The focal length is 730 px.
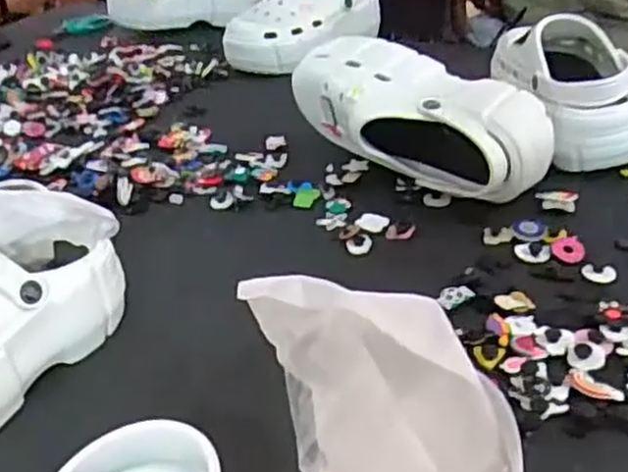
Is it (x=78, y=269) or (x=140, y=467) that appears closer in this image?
(x=140, y=467)

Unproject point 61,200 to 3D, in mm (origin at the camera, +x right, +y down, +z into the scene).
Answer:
(-161, -23, 464)

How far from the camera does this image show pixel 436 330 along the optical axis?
0.247m

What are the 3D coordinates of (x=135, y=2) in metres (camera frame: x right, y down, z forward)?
(-0.289, -0.380, 1.178)

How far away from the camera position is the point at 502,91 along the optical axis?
2.154 ft

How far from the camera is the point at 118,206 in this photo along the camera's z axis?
0.723m

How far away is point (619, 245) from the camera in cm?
60.7

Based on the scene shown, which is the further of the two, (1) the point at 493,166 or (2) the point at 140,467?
(1) the point at 493,166

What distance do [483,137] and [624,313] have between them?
0.590 ft

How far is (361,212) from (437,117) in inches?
4.53

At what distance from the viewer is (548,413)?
0.459m

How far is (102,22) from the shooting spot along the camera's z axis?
4.181 feet

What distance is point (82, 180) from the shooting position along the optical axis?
779 millimetres

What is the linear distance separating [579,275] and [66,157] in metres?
0.551

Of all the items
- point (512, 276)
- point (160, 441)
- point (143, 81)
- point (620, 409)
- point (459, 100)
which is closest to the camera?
point (160, 441)

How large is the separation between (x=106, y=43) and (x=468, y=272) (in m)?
0.858

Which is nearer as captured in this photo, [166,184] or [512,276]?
[512,276]

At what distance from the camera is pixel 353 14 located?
1052 millimetres

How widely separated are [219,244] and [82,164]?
0.780ft

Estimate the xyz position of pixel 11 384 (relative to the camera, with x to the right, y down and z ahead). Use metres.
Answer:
(-0.202, 0.099, 0.485)

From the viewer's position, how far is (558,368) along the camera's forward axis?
0.493m

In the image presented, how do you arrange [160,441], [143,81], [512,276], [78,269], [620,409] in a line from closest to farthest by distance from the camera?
[160,441]
[620,409]
[78,269]
[512,276]
[143,81]

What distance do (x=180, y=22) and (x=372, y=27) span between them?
13.61 inches
